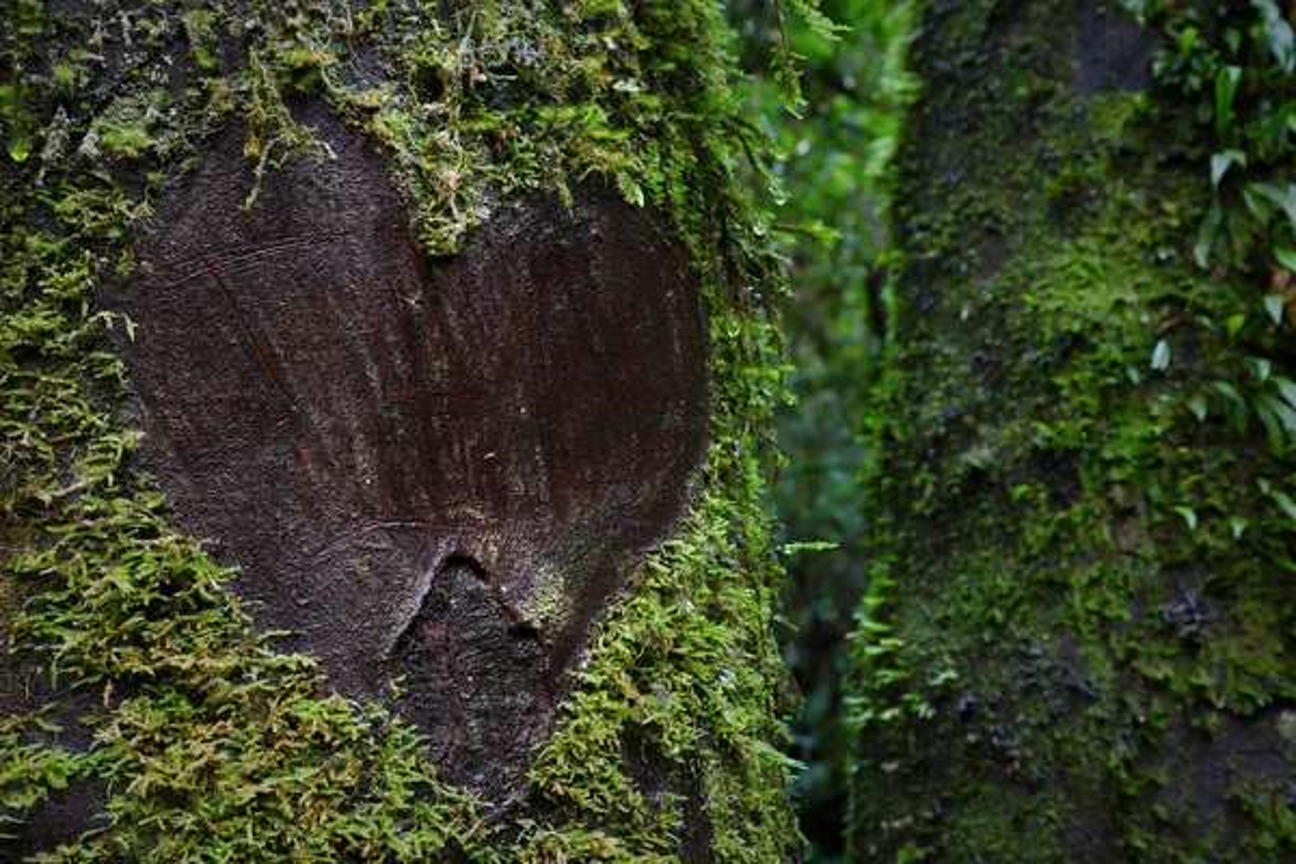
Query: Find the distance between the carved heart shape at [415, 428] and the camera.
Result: 541 mm
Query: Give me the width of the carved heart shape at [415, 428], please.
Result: 230 mm
